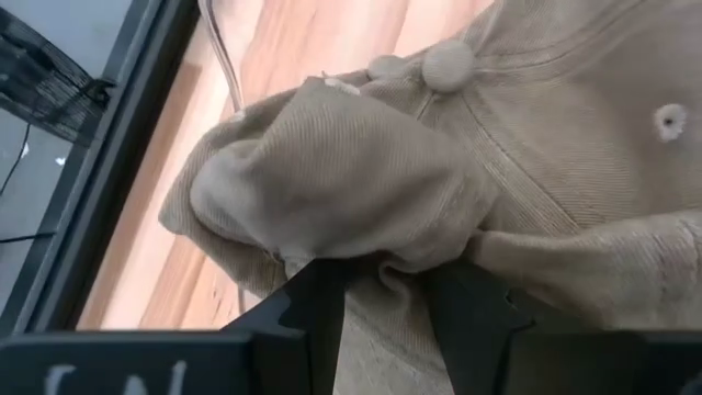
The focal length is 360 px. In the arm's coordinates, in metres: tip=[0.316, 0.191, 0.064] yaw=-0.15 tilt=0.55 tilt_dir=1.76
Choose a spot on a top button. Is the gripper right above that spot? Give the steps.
Top button: pixel (449, 64)
Going straight down, the gripper lands at: (386, 263)
Offset right in the picture ≈ 0.022 m
Offset up in the picture ≈ 0.063 m
Picture right, in the arm's axes = (cos(yaw), sin(yaw)) = (cos(-0.15), sin(-0.15)) = (0.989, -0.149)
Picture up, in the arm's axes = (-sin(yaw), cos(yaw)) = (0.149, 0.989)
Move = offset right × picture right + offset up × picture up = 0.022 × (0.989, -0.149) + 0.063 × (0.149, 0.989) = (0.031, 0.059) m
Goal = tip + move = (0.316, 0.191) + (0.031, 0.059) = (0.347, 0.250) m
Length of the move = √(0.031² + 0.059²) = 0.067 m
Lined up (within 0.02 m)? 0.067 ≥ 0.02, so no
